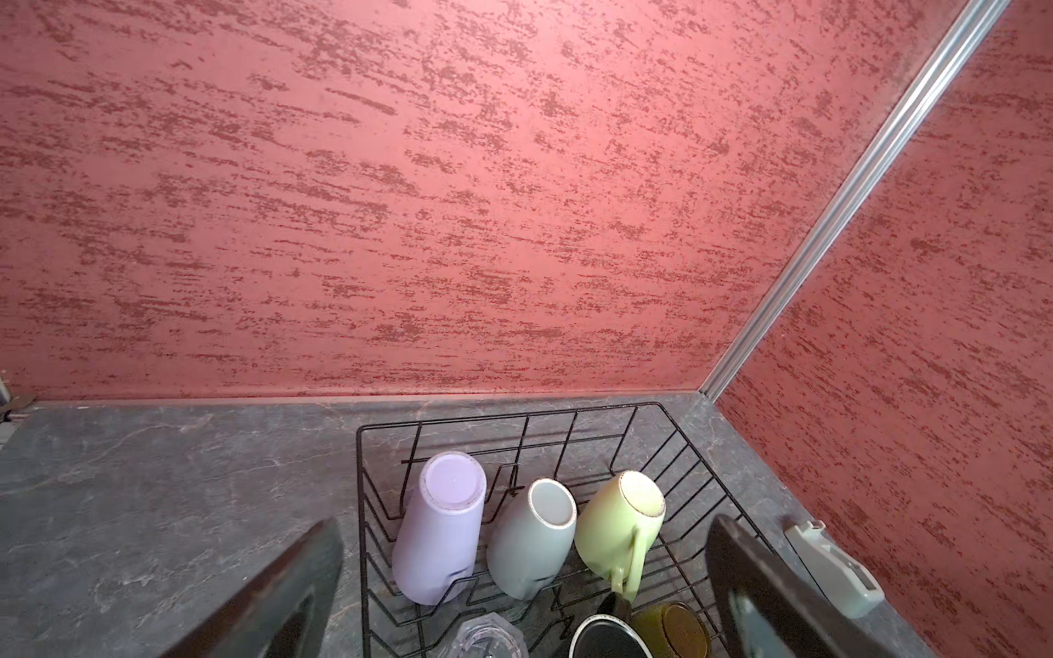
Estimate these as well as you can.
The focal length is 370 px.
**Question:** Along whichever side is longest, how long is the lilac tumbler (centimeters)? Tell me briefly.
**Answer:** Roughly 14.3 cm.

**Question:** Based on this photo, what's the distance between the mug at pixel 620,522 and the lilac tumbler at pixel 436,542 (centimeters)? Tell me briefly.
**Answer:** roughly 20.3 cm

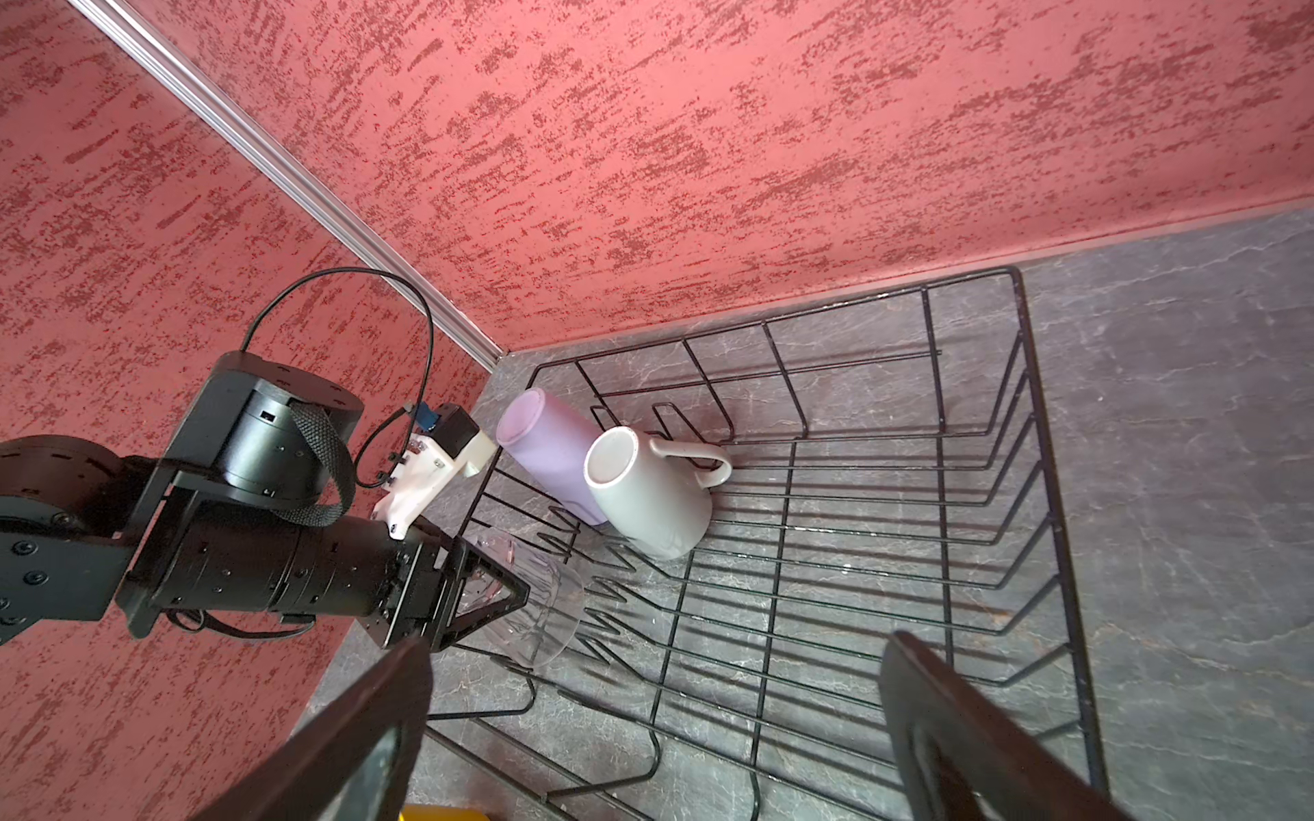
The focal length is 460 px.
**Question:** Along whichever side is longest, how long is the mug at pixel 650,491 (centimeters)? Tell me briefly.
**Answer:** Roughly 11.9 cm.

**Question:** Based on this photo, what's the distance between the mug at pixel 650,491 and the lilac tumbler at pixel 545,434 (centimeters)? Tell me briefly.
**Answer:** roughly 11.3 cm

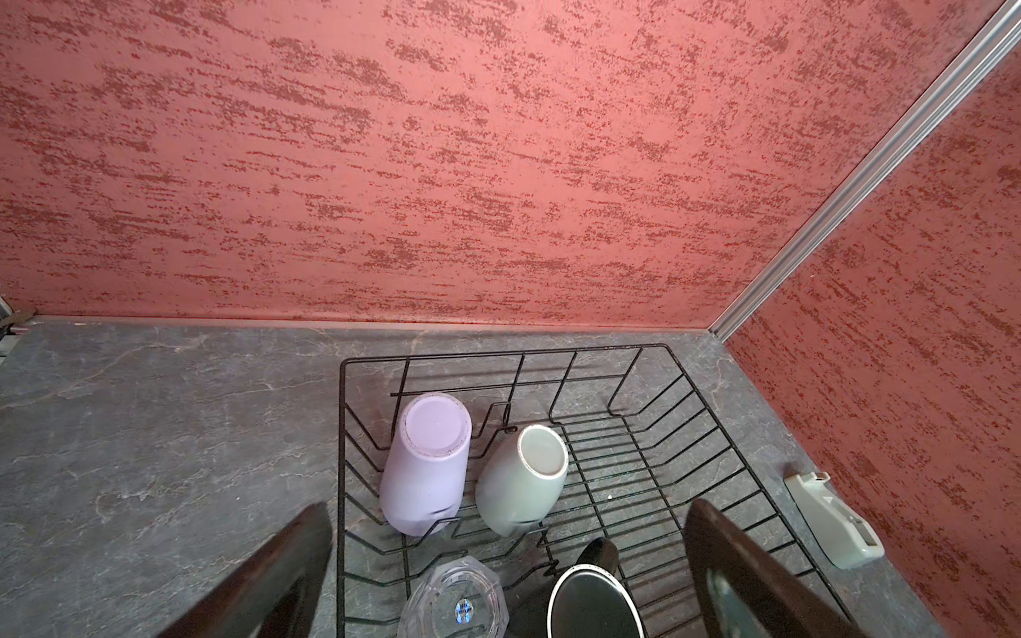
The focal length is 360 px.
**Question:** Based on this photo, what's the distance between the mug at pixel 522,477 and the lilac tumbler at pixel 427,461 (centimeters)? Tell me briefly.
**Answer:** roughly 9.5 cm

